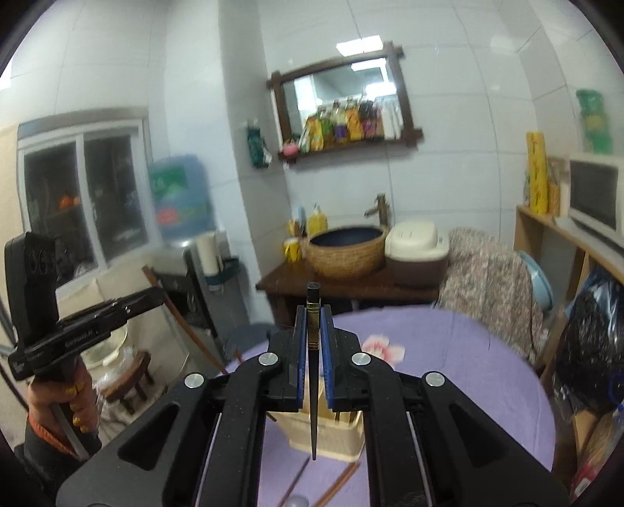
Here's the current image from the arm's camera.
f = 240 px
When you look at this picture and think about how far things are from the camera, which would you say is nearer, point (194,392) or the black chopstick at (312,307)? point (194,392)
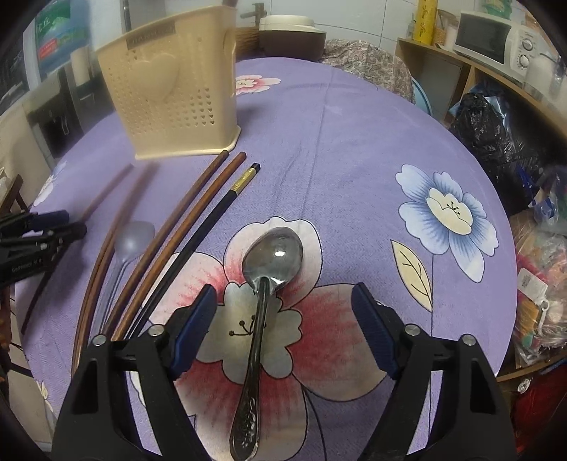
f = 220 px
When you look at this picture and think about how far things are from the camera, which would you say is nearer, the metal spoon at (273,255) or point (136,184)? the metal spoon at (273,255)
